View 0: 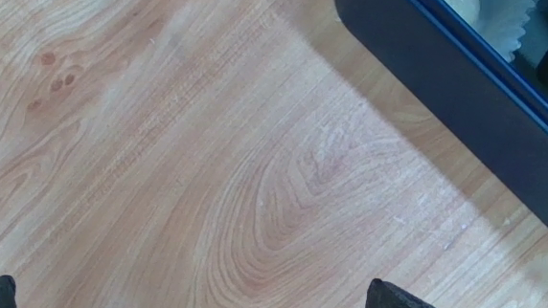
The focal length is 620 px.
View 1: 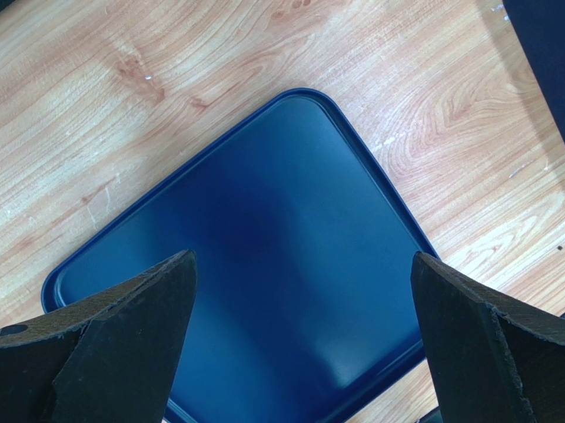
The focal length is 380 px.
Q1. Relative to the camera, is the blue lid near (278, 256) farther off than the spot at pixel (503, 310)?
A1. yes

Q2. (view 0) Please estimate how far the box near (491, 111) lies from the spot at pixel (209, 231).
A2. 4.3 inches

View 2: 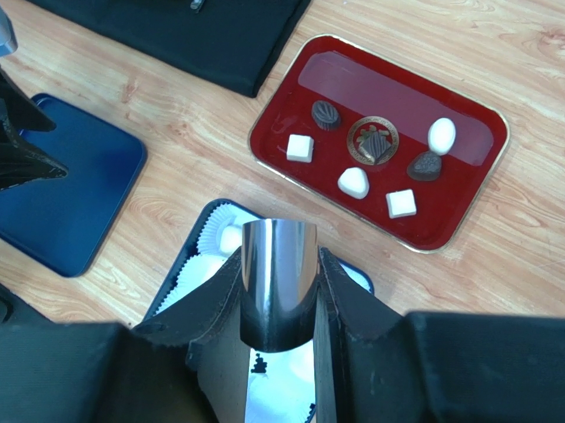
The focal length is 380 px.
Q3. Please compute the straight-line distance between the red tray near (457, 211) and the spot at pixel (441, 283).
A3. 2.9 inches

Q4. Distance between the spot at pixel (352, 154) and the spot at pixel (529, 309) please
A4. 9.2 inches

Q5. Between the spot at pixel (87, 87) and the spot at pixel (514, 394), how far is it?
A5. 21.9 inches

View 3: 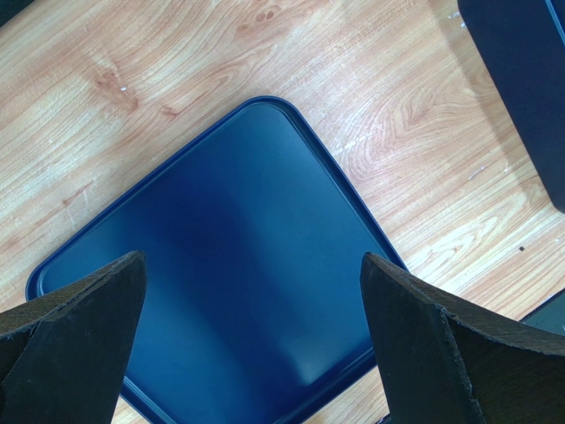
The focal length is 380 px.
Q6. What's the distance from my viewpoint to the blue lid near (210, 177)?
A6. 8.6 inches

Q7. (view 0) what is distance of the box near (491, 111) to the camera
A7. 8.7 inches

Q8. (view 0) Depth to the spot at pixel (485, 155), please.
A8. 9.9 inches

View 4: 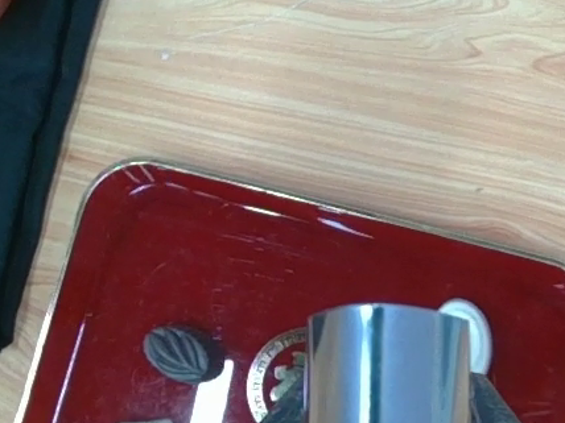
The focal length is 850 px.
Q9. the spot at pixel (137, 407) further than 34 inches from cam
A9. no

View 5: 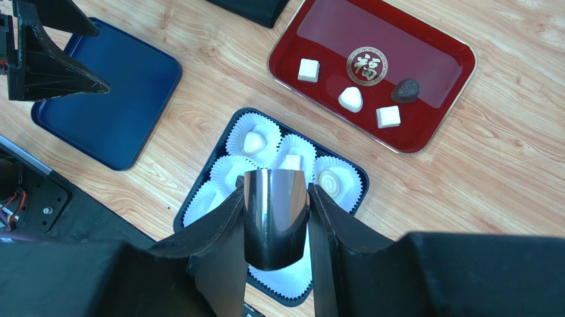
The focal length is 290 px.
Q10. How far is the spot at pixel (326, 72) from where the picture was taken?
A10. 15.5 inches

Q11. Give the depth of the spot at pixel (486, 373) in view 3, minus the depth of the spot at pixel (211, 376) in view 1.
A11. -6.4 inches

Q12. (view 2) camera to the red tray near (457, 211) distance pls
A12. 15.2 inches

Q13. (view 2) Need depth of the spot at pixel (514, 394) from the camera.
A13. 1.2 inches

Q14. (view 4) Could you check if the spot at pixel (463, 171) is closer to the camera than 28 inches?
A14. yes

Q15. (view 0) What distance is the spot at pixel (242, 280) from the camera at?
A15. 9.4 inches

